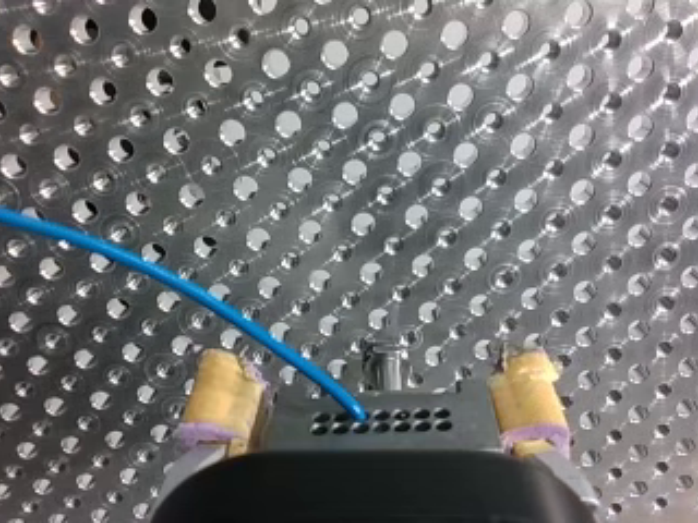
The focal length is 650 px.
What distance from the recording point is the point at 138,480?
0.946ft

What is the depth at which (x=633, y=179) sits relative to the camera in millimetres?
234

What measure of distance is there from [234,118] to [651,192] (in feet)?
0.494

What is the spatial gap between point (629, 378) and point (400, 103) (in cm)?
14.7

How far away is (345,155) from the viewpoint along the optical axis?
0.232m

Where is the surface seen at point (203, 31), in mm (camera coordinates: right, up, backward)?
(-47, 75, -218)

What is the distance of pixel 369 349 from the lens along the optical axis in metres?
0.260

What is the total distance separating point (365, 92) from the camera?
0.224 meters

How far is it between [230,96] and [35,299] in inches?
4.43

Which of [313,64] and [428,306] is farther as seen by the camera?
[428,306]

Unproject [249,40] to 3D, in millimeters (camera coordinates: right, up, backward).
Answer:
(-32, 72, -219)

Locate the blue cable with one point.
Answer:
(123,256)

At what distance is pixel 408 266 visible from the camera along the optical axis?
24.8 cm

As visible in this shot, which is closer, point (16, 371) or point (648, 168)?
point (648, 168)

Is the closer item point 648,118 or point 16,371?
point 648,118

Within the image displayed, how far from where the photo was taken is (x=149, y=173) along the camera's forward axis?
238 mm

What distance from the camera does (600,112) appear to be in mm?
224

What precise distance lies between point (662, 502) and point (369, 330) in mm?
159
